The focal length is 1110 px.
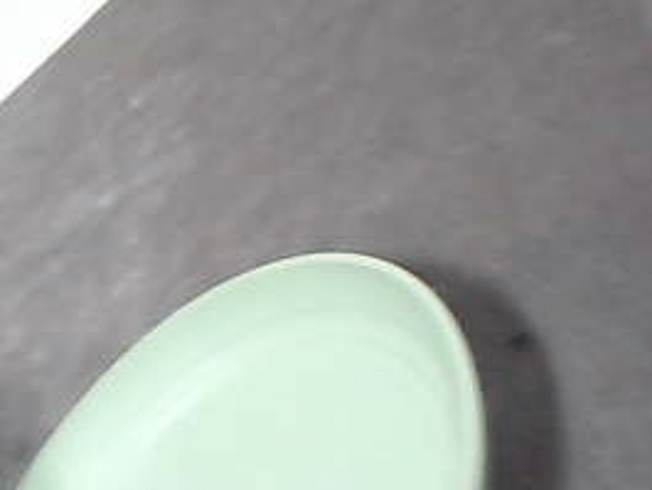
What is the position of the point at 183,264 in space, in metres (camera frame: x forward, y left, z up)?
(0.461, 0.059, -0.008)

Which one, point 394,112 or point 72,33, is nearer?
point 394,112

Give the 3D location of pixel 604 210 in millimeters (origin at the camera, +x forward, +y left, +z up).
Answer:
(314, -74, 9)

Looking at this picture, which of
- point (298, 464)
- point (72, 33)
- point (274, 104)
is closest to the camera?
point (298, 464)

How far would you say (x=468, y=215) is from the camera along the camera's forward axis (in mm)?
353

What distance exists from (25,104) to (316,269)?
1.626 ft

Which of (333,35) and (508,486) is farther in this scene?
(333,35)

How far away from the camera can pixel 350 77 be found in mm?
464

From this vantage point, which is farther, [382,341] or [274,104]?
[274,104]

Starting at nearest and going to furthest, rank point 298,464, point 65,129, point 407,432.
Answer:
point 407,432
point 298,464
point 65,129

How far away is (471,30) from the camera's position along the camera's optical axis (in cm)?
42.2

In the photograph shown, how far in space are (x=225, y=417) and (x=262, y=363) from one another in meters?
0.022

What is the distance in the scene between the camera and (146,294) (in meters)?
0.467

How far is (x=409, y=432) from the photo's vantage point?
29.8cm

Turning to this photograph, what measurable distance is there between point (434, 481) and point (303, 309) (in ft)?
0.277

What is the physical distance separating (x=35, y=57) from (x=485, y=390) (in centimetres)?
60.4

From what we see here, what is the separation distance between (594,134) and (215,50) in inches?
11.54

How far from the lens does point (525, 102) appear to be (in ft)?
1.221

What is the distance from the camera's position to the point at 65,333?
498 millimetres

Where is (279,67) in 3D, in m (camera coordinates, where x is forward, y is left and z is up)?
(0.520, 0.022, 0.081)

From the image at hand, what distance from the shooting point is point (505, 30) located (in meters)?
0.406

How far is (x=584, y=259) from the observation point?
0.307 meters
